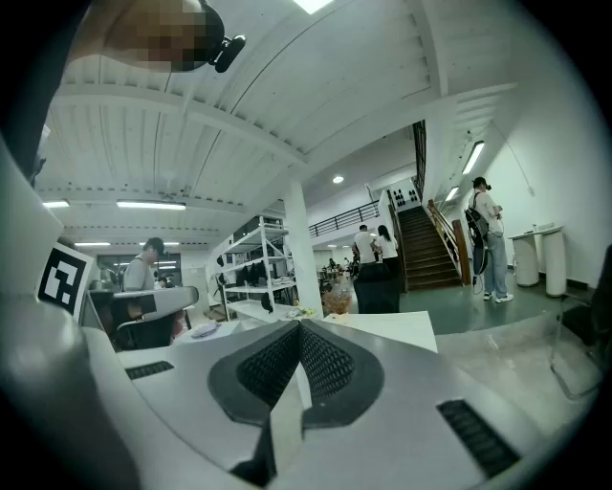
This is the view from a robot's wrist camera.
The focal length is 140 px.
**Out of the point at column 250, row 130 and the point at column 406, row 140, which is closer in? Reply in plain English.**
Measured from the camera, the closer of the point at column 250, row 130 and the point at column 406, row 140 is the point at column 250, row 130.

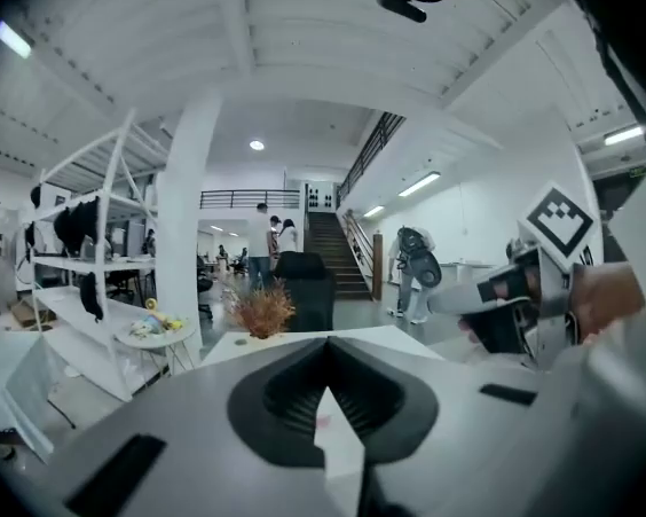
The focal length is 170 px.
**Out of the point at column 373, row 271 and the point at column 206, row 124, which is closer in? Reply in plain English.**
Measured from the camera, the closer of the point at column 373, row 271 and the point at column 206, row 124 is the point at column 206, row 124.

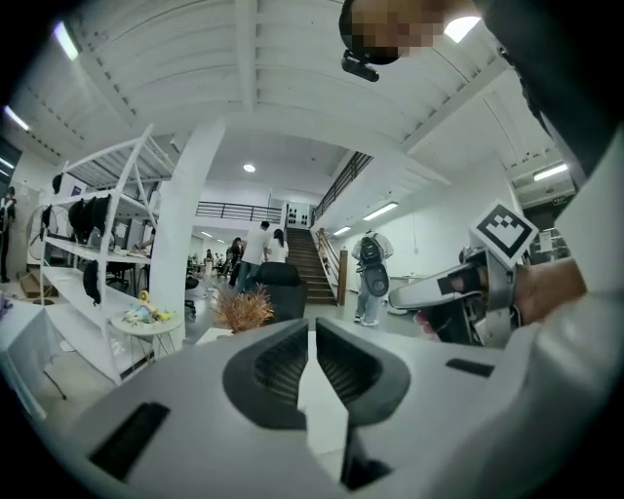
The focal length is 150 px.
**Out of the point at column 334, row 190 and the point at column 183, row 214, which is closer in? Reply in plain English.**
Measured from the camera, the closer of the point at column 334, row 190 and the point at column 183, row 214 is the point at column 183, row 214.

